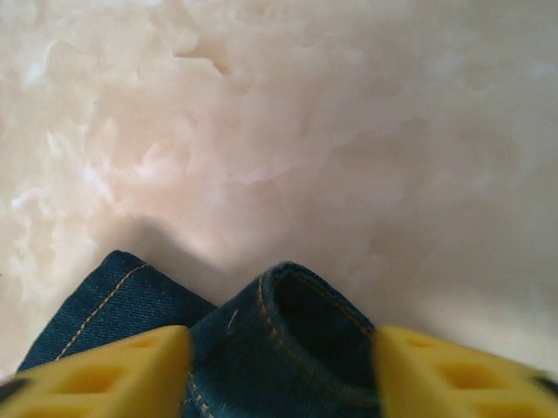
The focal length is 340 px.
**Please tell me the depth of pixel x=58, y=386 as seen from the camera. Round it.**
About 6 centimeters.

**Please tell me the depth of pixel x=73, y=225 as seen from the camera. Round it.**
About 16 centimeters.

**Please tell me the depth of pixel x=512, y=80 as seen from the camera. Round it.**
About 11 centimeters.

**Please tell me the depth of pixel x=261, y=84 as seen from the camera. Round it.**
About 14 centimeters.

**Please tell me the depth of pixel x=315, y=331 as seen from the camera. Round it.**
About 11 centimeters.

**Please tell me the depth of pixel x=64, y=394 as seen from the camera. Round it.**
About 6 centimeters.

